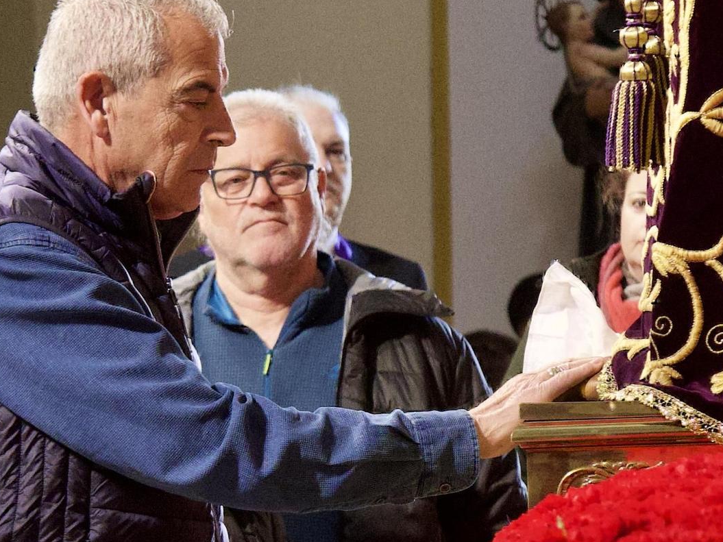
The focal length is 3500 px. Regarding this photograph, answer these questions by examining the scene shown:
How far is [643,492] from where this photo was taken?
9.51 ft

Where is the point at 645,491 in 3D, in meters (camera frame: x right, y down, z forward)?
(0.23, 0.18, 2.90)

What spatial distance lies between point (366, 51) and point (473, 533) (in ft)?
21.9

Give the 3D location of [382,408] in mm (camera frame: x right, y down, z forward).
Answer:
(32, 216, 5506)

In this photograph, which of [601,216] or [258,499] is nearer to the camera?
[258,499]

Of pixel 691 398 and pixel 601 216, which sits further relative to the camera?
pixel 601 216

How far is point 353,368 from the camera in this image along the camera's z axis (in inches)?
221

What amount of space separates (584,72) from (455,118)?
1.55ft

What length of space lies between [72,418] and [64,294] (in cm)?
14

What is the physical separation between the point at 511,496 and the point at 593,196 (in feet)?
21.9

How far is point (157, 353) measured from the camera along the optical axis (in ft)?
11.4

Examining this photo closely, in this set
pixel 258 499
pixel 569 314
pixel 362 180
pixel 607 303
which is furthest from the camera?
pixel 362 180

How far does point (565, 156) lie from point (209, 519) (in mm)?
8511

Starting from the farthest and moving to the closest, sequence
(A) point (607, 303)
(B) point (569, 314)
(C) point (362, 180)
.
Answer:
(C) point (362, 180), (A) point (607, 303), (B) point (569, 314)

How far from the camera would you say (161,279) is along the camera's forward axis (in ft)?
12.6

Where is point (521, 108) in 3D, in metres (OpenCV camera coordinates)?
(0.55, -0.56, 12.12)

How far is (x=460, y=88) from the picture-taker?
12.1 meters

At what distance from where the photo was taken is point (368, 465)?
3.57 metres

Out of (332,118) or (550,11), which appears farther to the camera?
(550,11)

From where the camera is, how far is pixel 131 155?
3.80 m

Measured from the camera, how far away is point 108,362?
342cm

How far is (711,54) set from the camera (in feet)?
12.4

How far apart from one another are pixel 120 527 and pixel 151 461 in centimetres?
11
